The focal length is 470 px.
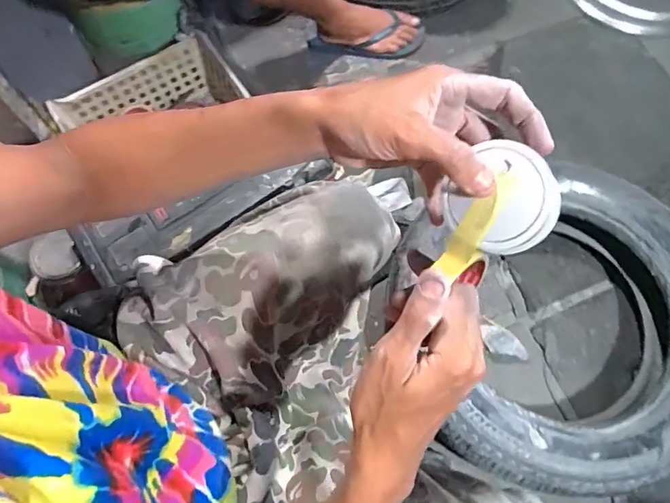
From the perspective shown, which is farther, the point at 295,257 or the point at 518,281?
the point at 518,281

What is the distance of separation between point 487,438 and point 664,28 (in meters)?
1.114

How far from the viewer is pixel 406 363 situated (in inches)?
11.43

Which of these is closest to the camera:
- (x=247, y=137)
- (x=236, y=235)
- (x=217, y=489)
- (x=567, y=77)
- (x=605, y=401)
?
(x=247, y=137)

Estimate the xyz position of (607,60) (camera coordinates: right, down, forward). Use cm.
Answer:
(66.6, -46.5, 113.6)

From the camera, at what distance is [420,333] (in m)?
0.288

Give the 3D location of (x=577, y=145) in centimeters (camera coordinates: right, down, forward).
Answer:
(60.3, -26.2, 115.5)

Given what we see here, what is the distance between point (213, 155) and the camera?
36.0 cm

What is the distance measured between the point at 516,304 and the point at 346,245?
0.546 meters

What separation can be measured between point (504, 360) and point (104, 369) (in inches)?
27.46

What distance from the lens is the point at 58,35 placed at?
1.195m

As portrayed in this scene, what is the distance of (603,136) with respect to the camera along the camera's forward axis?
3.687 ft

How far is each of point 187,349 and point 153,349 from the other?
0.131 ft

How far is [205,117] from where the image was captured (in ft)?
1.135

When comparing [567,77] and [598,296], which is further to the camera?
[567,77]

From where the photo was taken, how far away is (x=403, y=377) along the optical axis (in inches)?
11.43

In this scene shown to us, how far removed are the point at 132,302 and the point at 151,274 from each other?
0.125ft

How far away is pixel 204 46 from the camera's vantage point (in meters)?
0.966

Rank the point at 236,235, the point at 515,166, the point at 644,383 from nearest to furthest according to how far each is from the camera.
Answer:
the point at 515,166
the point at 236,235
the point at 644,383

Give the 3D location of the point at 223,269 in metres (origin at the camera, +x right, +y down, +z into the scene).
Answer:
(-0.114, 0.018, 0.474)

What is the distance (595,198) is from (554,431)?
1.325 feet

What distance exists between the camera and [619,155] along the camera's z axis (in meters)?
1.097

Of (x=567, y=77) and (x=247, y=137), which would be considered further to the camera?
(x=567, y=77)
